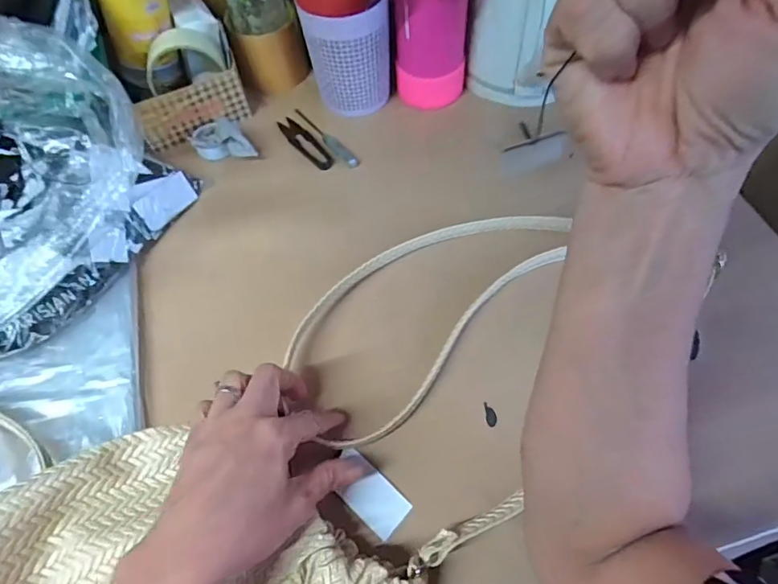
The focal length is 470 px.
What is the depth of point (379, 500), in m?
0.343
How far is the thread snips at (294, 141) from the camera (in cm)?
52.3
